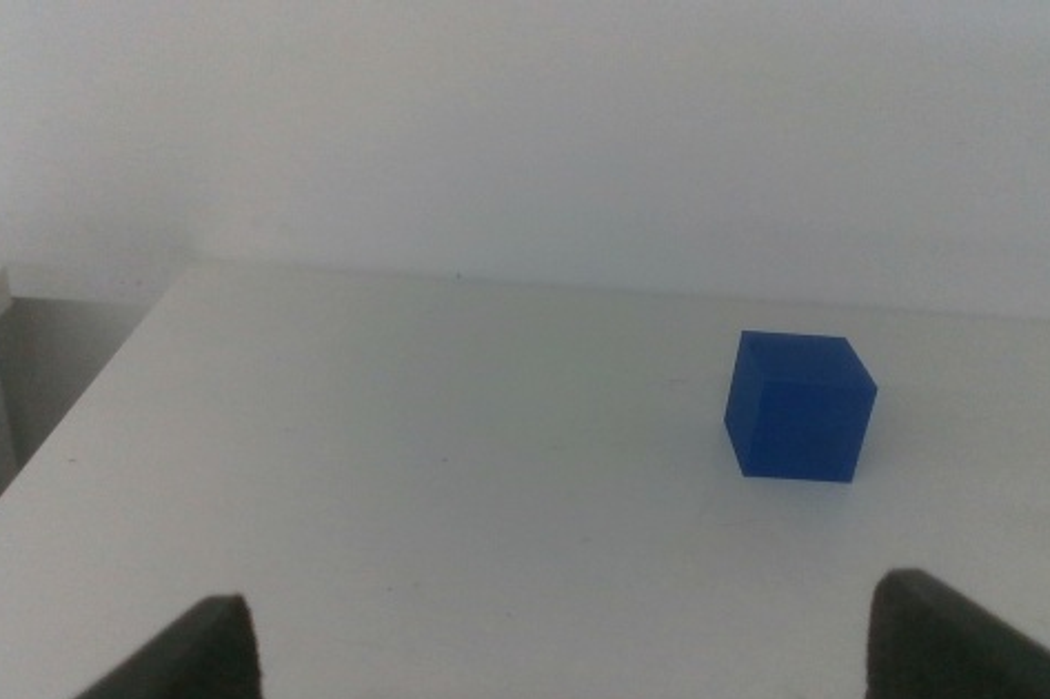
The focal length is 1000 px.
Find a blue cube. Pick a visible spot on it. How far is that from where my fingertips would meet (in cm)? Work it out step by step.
Where the fingertips would meet: pixel (582, 645), depth ≈ 11.9 cm
Blue cube: pixel (802, 387), depth ≈ 43.7 cm
Forward = object depth - fingertip depth = 43.7 - 11.9 = 31.8 cm
Right of the fingertips ≈ 10.6 cm
Down from the fingertips ≈ -3.6 cm
Distance = √(forward² + right² + down²) = √(31.8² + 10.6² + (-3.6)²) = 33.7 cm
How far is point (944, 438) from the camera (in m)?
0.508
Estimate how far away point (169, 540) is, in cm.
40.1
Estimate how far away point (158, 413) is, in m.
0.486
